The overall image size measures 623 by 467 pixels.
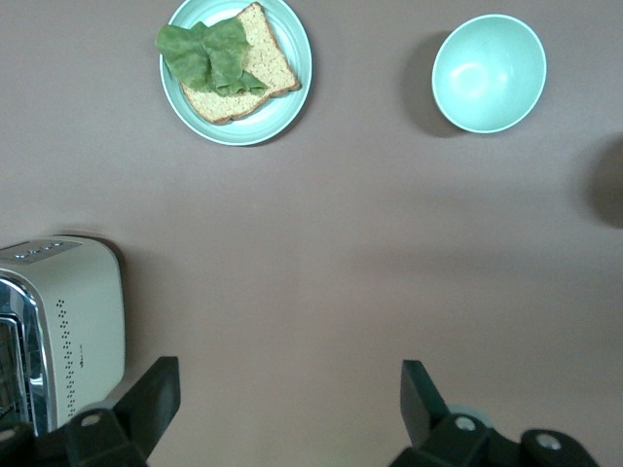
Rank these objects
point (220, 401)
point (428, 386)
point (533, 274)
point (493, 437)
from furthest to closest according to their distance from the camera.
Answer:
point (220, 401) → point (533, 274) → point (428, 386) → point (493, 437)

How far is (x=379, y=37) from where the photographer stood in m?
0.50

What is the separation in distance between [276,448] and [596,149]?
0.67 metres

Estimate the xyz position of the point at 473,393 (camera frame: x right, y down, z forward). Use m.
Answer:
(0.252, 0.247, 0.594)

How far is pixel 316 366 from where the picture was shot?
596mm

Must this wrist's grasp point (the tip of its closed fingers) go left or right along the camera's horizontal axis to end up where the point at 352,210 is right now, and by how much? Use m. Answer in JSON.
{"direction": "right", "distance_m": 0.065}

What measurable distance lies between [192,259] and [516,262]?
1.577 ft

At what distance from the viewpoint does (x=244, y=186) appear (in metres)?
0.54

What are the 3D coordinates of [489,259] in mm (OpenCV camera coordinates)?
(256, 32, 550)

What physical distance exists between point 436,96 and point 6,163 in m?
0.61

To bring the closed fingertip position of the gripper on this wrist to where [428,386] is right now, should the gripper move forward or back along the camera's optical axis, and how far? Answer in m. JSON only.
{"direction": "back", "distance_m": 0.037}

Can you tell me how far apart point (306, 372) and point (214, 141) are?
1.233ft

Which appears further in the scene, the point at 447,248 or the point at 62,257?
the point at 447,248

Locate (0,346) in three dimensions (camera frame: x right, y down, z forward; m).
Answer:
(-0.350, 0.122, 0.417)

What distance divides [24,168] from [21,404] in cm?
32.8

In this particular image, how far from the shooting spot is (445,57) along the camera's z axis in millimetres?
473

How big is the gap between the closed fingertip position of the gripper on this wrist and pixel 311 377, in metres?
0.47

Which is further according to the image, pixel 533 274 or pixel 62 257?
pixel 533 274

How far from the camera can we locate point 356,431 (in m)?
0.62

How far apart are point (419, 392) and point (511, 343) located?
0.54 metres

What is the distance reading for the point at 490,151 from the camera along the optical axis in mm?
520

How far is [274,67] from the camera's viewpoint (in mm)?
485

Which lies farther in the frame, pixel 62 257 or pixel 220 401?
pixel 220 401

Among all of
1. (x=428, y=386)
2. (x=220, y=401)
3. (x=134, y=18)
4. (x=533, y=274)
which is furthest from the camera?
(x=220, y=401)

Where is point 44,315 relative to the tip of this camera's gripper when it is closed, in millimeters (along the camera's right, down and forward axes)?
(-285, 23, 244)

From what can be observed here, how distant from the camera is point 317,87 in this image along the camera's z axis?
0.51 m

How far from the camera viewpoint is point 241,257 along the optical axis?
0.56 m
